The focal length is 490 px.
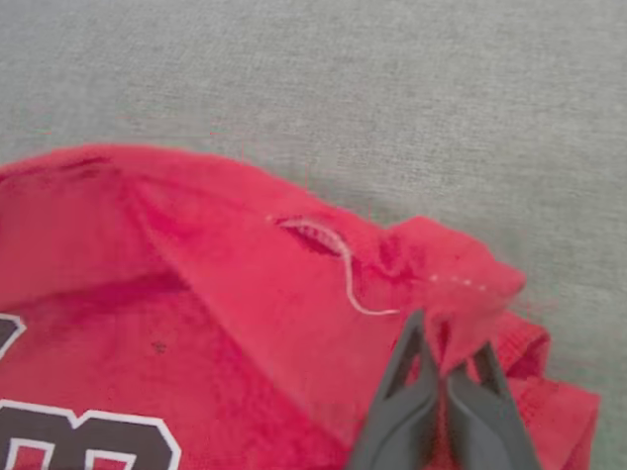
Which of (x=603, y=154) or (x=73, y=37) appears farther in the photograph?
(x=73, y=37)

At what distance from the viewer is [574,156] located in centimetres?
18.6

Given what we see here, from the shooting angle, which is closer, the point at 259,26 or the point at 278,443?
the point at 278,443

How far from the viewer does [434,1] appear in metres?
0.244

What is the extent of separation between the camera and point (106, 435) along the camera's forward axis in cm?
19.0

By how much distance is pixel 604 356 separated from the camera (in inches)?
6.09

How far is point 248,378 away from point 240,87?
138mm

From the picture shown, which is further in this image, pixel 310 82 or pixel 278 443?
pixel 310 82

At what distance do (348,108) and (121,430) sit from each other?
0.155m

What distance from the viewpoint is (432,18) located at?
238 mm

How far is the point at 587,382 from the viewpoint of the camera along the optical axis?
6.05 inches

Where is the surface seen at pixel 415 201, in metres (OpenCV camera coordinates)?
(0.041, -0.014, 0.197)

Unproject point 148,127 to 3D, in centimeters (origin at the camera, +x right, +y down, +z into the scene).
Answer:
(-7.6, -5.1, 25.4)

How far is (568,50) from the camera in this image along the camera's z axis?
8.22 inches

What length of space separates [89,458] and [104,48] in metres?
0.207

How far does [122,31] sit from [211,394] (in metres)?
0.210

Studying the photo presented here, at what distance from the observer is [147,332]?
0.665ft

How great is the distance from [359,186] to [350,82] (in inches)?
2.25

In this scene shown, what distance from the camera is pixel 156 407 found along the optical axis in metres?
0.190

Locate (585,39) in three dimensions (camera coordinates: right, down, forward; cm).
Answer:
(12.7, -9.4, 21.0)

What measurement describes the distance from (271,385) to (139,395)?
0.049 m
